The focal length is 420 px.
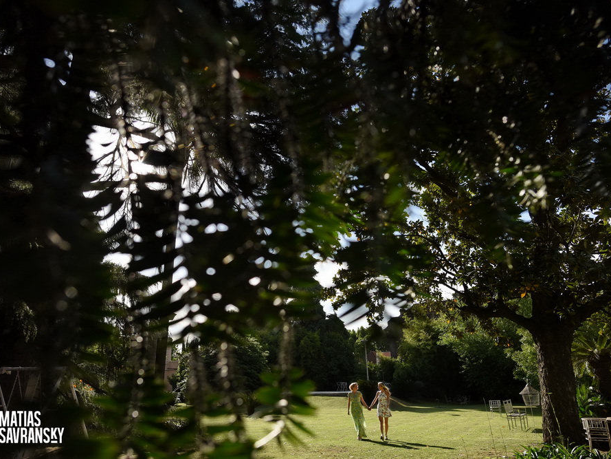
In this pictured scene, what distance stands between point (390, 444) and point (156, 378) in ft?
36.0

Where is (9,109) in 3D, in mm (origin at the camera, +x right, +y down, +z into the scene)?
(-570, -231, 795)

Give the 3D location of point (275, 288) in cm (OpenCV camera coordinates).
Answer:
(-3, 7, 48)

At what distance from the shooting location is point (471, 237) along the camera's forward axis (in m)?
3.72

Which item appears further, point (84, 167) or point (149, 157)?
point (149, 157)

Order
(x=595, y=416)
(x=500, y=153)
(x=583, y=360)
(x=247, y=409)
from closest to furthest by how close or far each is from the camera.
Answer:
(x=247, y=409) < (x=500, y=153) < (x=595, y=416) < (x=583, y=360)

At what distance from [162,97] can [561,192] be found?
4.74ft

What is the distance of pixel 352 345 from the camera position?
0.83m

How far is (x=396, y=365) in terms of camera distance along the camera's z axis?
79.4 feet

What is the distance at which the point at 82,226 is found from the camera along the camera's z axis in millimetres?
383

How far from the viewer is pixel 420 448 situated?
364 inches

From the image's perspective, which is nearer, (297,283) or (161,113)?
(297,283)

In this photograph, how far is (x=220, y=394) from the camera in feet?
1.37

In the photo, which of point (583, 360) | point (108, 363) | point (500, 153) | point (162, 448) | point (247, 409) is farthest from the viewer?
point (583, 360)

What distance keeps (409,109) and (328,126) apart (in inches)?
5.3

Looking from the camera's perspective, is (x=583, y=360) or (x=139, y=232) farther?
(x=583, y=360)

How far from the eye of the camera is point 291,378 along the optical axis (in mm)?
393

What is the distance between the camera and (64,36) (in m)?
0.58

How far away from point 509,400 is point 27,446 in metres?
17.1

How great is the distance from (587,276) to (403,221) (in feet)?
19.0

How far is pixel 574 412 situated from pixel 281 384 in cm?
878

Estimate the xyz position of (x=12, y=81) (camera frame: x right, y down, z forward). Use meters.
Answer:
(-0.52, -0.26, 0.72)

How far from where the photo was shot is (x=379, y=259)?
477mm
